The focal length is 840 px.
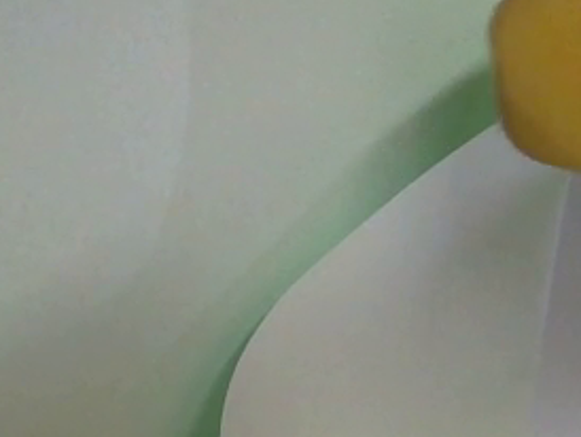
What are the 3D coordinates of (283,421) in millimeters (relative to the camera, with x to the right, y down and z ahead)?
(-1, 23, 96)

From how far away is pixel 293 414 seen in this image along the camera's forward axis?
97 mm

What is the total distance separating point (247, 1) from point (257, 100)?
11mm

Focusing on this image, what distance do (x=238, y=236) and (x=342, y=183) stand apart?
15 mm

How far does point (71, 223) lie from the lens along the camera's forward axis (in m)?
0.08

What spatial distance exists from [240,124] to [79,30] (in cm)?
2.0

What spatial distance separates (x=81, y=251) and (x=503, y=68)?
0.04 m

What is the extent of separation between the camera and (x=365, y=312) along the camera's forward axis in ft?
0.33

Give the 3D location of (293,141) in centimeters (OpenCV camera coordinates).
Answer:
(0.0, -0.9, 9.5)

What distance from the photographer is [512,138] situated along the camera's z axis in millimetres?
82

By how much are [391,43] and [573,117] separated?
1.23 inches

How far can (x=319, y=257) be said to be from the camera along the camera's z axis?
0.323ft

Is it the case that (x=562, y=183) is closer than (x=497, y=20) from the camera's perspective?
No

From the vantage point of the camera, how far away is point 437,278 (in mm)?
105

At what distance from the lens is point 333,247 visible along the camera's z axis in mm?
99

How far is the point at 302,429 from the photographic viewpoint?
0.320 feet

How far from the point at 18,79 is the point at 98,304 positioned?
0.079 feet

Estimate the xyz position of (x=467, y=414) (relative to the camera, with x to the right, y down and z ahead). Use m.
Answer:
(0.023, 0.026, 0.110)

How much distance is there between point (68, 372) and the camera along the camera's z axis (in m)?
0.09

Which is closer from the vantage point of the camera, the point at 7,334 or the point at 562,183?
the point at 7,334
